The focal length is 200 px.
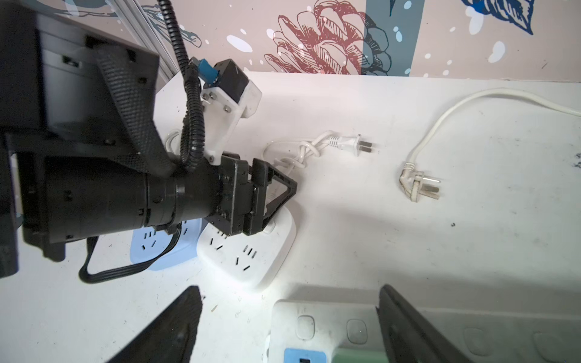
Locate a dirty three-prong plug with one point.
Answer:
(421, 187)

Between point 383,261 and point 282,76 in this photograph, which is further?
point 282,76

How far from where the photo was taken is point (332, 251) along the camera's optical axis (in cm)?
23.0

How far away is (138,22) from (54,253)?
613mm

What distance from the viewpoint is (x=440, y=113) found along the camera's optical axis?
0.300m

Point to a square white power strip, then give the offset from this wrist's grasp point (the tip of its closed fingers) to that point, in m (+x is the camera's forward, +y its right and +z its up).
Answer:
(248,251), offset (0.124, -0.043, -0.023)

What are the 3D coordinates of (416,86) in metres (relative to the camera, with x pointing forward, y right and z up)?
(0.339, 0.211, 0.143)

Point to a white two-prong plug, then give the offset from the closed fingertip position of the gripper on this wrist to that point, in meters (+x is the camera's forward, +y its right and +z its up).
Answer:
[350,144], offset (0.204, 0.090, 0.096)

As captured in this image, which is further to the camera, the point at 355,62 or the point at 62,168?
the point at 355,62

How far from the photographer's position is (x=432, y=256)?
207 millimetres

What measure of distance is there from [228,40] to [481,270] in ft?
1.908

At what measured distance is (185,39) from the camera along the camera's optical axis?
52.3 centimetres

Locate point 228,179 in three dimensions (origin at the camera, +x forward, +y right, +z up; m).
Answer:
(0.178, -0.054, -0.001)

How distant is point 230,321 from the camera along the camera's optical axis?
8.36 inches

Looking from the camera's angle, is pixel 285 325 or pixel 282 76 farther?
pixel 282 76

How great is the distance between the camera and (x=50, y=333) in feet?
0.819

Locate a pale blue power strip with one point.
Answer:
(157, 248)

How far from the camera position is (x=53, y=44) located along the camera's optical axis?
0.090 m

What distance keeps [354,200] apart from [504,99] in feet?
0.855

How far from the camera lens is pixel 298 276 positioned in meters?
0.223

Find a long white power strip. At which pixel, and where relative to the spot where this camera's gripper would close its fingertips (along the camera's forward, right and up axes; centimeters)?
[330,327], offset (7.5, 3.5, -6.5)

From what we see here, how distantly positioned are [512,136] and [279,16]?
414 millimetres
